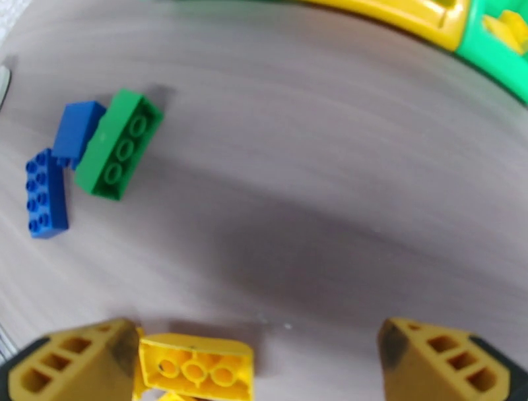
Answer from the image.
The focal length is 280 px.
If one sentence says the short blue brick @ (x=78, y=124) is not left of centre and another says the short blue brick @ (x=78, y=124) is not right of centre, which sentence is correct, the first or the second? The second.
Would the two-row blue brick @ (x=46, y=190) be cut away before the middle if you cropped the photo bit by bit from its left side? Yes.
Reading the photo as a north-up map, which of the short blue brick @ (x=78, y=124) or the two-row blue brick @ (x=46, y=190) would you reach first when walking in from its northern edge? The short blue brick.
